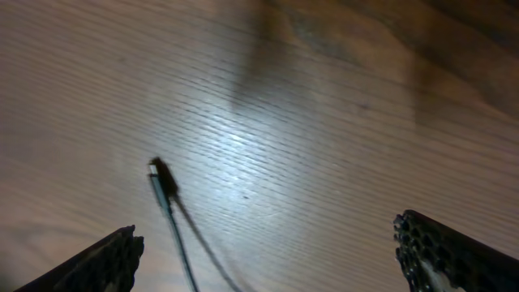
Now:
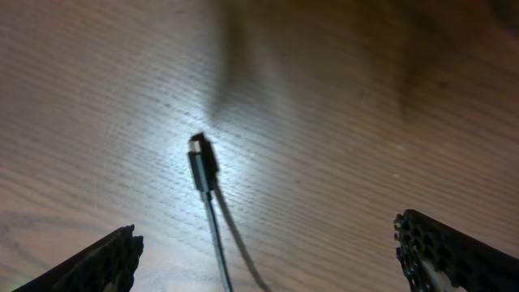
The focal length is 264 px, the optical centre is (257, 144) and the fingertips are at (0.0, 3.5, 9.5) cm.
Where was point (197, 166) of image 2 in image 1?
[155, 186]
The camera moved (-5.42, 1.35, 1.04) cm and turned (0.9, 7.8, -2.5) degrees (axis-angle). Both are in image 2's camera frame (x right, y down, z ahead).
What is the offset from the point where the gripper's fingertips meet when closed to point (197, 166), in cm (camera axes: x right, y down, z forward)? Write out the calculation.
In image 1: (155, 186)
Lens distortion: small
Corrected for the turn = (155, 186) rotated by (-0.9, -7.8, 2.5) degrees = (109, 188)
Shift in x = 109 - 197 = -88 px
Pixels from centre = 109 - 257 = -148 px
Depth = (focal length * move right - pixels from centre * move ahead) / shift = (264 * (-5.42) - (-148) * 1.04) / (-88) = (-1430.88 - (-153.92)) / (-88) = -1276.96 / (-88) = 14.5 cm
Right of the camera = (x - centre x) * depth / focal length = (197 - 257) * 14.5 / 264 = -3.3 cm
Down from the camera = (y - centre y) * depth / focal length = (166 - 144) * 14.5 / 264 = 1.2 cm
Offset = (right, down, depth) - fingertips = (-3.3, 1.2, 14.5) - (0.0, 3.5, 9.5) = (-3.3, -2.3, 5.0) cm
Between the fingers? no
